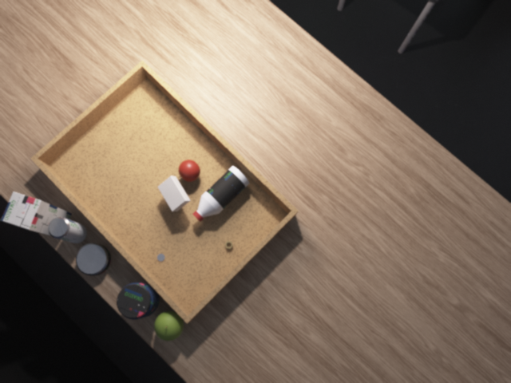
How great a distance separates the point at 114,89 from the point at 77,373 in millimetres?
1043

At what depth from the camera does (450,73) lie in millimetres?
2365

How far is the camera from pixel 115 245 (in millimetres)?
1212

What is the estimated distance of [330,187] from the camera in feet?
4.35

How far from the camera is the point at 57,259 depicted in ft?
7.08

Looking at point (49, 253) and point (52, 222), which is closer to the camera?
point (52, 222)

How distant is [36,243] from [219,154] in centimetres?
127.2

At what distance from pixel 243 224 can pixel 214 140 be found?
9.81 inches

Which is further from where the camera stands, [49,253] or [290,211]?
[49,253]

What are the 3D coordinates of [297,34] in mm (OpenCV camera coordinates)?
(125, -470, 1420)

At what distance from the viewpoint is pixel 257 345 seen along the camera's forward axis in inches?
48.78

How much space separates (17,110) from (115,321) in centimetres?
110.3

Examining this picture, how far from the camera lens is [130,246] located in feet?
4.21

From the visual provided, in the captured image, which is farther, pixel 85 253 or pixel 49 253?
pixel 49 253

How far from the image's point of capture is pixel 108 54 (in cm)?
139.9

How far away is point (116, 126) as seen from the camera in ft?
4.43

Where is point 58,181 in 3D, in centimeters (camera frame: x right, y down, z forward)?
(-51.6, -2.6, 124.4)

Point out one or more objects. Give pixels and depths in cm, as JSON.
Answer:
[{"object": "box", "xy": [173, 193], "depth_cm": 124.2}, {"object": "bottle", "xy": [221, 193], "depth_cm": 124.9}]
